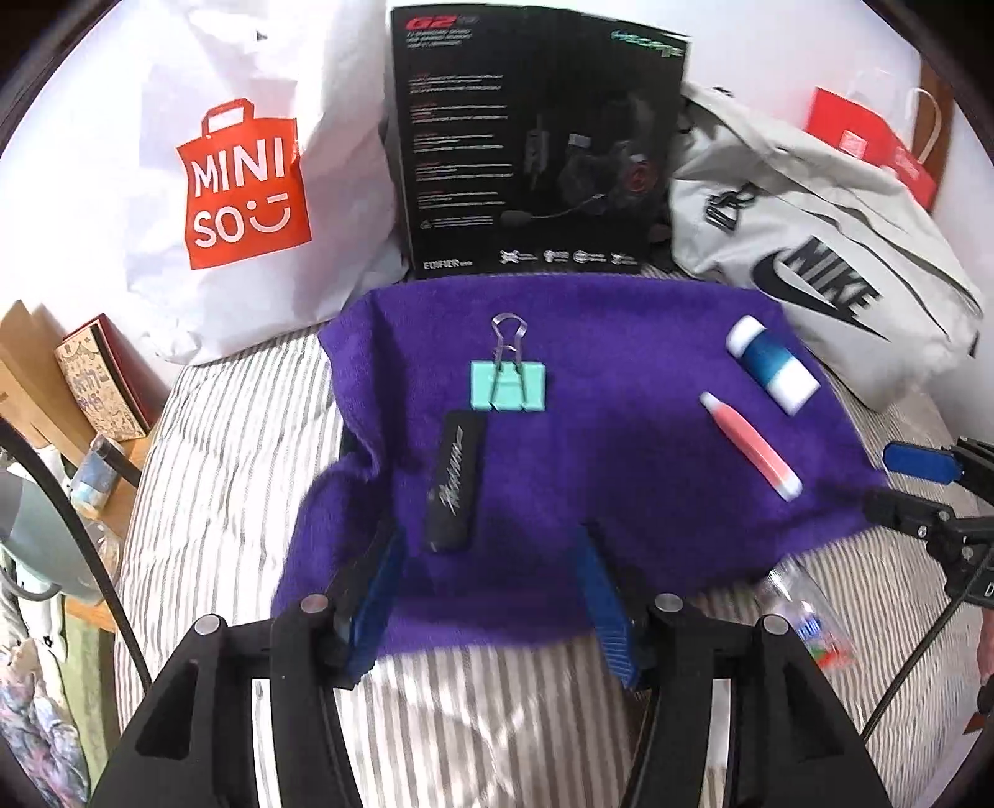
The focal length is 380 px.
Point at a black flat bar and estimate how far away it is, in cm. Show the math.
Position in the image: (454, 482)
Opposite edges: (433, 478), (479, 485)
Size in the image = sqrt((479 - 433)^2 + (485 - 478)^2) = 47 px
Physical size ≈ 2.3 cm
Depth = focal length * physical size / size in the image = 380 * 2.3 / 47 = 18.6 cm
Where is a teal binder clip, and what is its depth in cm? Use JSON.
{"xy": [508, 386], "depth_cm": 21.7}
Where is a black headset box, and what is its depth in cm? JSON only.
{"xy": [528, 143], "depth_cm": 21.3}
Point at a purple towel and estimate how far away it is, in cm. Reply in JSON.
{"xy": [622, 448], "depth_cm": 20.7}
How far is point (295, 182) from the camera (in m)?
0.156
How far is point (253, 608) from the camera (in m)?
0.158
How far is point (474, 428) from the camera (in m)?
0.203
